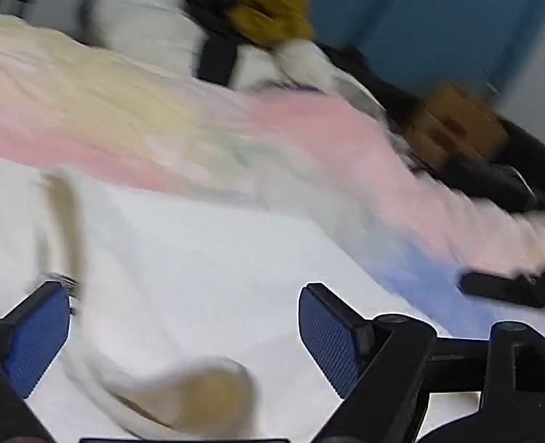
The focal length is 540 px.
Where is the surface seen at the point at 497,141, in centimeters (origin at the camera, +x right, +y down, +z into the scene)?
(84.6, -27.3, 188.3)

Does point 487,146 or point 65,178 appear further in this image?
point 487,146

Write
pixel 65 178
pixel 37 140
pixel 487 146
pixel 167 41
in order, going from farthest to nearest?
pixel 487 146
pixel 167 41
pixel 37 140
pixel 65 178

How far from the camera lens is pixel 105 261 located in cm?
30.9

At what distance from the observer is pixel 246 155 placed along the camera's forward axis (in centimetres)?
68.8

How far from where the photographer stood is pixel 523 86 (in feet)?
7.075

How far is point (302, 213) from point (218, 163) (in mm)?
116

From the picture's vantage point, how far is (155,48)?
1.244 metres

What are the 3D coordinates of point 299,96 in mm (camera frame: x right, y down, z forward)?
(48, -211, 908)

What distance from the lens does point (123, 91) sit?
2.146 feet

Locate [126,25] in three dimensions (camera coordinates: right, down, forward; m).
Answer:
(-0.360, -0.494, 1.263)

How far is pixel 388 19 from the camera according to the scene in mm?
1906

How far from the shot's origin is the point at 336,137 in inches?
32.86

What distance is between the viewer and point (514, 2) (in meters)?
1.979

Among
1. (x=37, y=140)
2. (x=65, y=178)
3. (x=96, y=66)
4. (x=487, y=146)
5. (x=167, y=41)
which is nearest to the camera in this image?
(x=65, y=178)

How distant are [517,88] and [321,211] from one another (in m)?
1.921

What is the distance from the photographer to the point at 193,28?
1382 millimetres

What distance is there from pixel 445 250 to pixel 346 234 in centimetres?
19.3

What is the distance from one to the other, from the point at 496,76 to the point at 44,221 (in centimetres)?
222.2

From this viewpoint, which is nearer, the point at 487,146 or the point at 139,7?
the point at 139,7

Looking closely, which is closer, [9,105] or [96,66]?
[9,105]

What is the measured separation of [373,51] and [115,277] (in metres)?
1.853

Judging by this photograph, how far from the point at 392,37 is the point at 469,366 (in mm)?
2035
